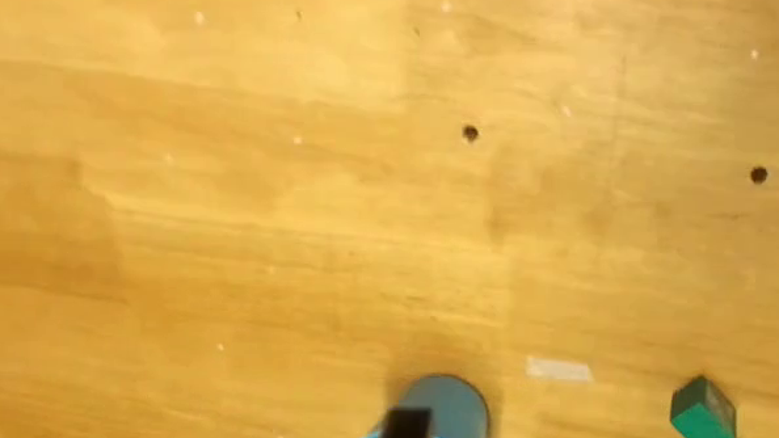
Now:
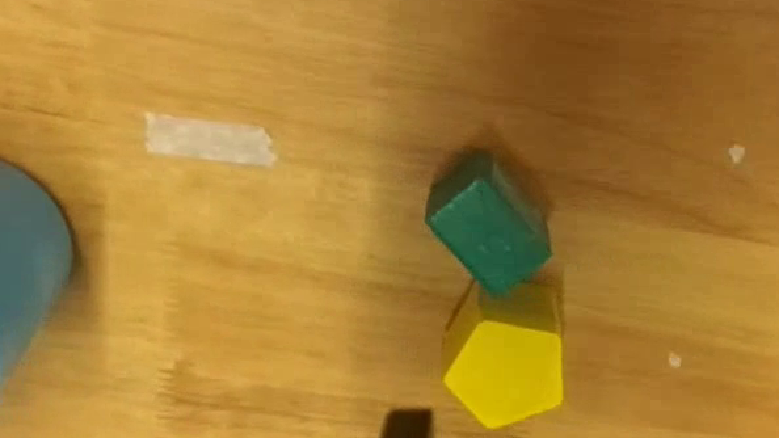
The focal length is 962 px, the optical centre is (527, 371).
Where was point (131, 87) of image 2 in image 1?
[521, 345]
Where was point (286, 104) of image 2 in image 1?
[598, 353]
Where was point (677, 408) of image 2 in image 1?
out of view
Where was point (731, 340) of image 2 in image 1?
out of view
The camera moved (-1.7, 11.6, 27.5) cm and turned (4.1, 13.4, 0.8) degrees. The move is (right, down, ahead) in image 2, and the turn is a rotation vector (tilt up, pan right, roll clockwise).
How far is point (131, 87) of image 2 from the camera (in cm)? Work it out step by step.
Same point in image 1: (521, 345)
Lens distortion: small
With the camera's turn undone = (521, 345) rotated by (-4.1, -13.4, -0.8) degrees = (291, 416)
Disparity in y = 416 − 87 = 329 px
Pixels from centre = 416 − 371 = 45 px
Depth = (focal length × move down − pixels from centre × move ahead) ÷ disparity = (962 × 11.6 − 45 × 27.5) ÷ 329 = (11159.2 − 1237.5) ÷ 329 = 9921.7 ÷ 329 = 30.2 cm
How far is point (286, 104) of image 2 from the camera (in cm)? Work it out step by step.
Same point in image 1: (598, 353)
Lens distortion: small
With the camera's turn undone = (598, 353) rotated by (-4.1, -13.4, -0.8) degrees = (372, 423)
Disparity in y = 423 − 104 = 319 px
Pixels from centre = 423 − 371 = 52 px
Depth = (focal length × move down − pixels from centre × move ahead) ÷ disparity = (962 × 11.6 − 52 × 27.5) ÷ 319 = (11159.2 − 1430) ÷ 319 = 9729.2 ÷ 319 = 30.5 cm
